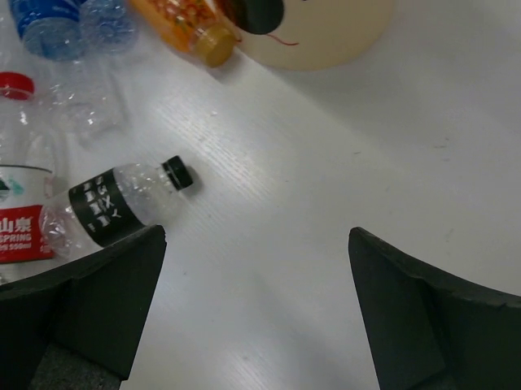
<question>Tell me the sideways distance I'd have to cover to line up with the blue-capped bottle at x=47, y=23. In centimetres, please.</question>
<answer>Maybe 21.2 centimetres left.</answer>
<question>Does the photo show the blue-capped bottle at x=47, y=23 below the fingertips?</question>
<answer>No.</answer>
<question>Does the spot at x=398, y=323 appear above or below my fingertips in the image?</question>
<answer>The spot at x=398, y=323 appears below the fingertips in the image.</answer>
